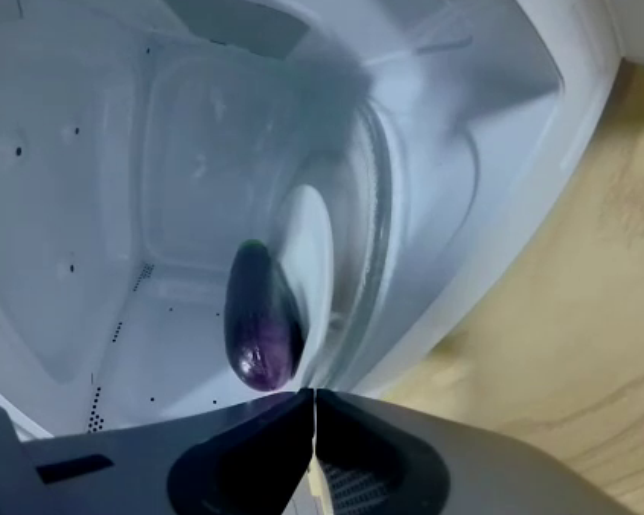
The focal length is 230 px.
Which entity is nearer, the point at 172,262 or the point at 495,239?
the point at 495,239

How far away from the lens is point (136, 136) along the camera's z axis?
18.9 centimetres

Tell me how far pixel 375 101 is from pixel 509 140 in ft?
0.29

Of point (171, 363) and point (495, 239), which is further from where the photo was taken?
point (171, 363)

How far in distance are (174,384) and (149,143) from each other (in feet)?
0.85

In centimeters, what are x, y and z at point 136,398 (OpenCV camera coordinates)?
(-17.3, 12.8, 15.4)

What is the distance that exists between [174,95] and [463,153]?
0.27 metres

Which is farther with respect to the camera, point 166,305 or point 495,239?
point 166,305

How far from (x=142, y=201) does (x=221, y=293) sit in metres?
0.16

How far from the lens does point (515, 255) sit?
7.1 centimetres

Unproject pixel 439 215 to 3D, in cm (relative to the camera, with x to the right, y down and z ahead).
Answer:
(4.2, -1.5, 7.7)

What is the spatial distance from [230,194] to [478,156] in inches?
10.65

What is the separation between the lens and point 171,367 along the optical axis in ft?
0.66

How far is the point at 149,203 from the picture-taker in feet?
0.79

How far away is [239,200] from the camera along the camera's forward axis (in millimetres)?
281

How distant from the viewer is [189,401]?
0.18 metres

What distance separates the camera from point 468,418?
8.9 centimetres

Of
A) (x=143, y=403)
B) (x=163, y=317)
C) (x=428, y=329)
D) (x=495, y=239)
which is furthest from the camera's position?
(x=163, y=317)

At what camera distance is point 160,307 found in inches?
9.96

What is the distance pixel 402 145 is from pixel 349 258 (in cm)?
6.3

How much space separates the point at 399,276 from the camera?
0.09 m

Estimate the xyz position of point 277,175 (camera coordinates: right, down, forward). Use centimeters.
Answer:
(-5.3, -9.9, 27.0)

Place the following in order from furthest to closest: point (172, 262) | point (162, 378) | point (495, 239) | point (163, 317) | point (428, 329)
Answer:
1. point (172, 262)
2. point (163, 317)
3. point (162, 378)
4. point (428, 329)
5. point (495, 239)
